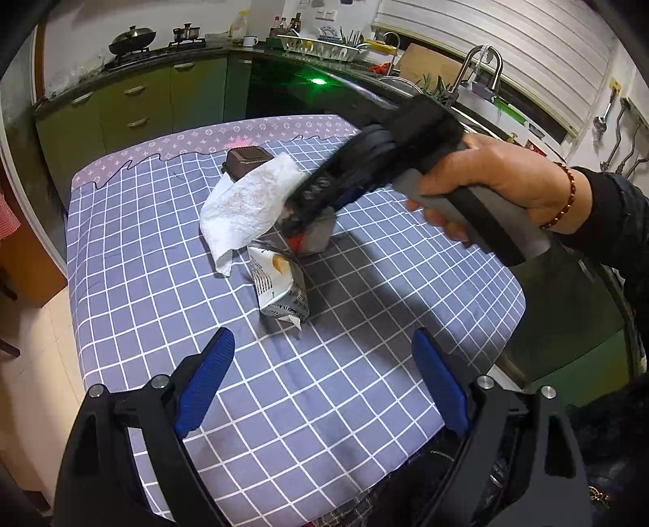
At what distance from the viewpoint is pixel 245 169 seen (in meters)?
0.31

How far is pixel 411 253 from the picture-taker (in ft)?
1.04

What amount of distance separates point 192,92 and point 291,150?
1.36 m

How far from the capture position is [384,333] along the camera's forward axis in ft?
0.78

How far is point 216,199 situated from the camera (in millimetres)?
265

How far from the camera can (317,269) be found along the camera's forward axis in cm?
26.6

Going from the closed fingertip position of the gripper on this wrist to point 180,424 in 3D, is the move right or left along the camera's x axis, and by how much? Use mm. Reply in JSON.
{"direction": "left", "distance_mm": 45}

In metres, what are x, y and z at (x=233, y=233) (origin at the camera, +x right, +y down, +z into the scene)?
(-0.095, -0.034, 0.253)

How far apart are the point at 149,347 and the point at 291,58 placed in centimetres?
130.4

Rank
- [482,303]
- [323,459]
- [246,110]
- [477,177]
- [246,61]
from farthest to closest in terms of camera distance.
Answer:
[246,110] > [246,61] > [482,303] > [323,459] > [477,177]

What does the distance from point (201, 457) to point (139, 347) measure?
0.11 metres

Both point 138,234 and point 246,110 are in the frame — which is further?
point 246,110

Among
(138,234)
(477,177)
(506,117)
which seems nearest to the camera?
(477,177)

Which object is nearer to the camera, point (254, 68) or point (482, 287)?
point (482, 287)

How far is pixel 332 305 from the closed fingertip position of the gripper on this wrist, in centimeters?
11.3

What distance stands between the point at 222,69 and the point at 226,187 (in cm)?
152.7

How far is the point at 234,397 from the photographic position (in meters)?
0.17

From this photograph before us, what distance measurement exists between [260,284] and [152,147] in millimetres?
322

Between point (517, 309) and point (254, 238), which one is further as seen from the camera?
point (517, 309)

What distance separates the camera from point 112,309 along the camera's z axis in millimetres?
178

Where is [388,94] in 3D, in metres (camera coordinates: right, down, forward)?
(0.249, -0.642, 0.755)

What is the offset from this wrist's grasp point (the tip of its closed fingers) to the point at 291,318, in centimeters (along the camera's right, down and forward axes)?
(-2.6, 1.1, 8.0)

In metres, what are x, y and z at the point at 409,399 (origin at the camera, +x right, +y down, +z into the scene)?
(0.081, 0.124, 0.197)

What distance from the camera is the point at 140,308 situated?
189 millimetres

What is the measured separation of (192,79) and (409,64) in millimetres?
1282

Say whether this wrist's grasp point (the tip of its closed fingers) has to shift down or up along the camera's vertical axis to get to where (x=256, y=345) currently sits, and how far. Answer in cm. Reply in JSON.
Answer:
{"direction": "down", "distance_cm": 3.5}

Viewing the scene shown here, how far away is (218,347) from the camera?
0.10 meters
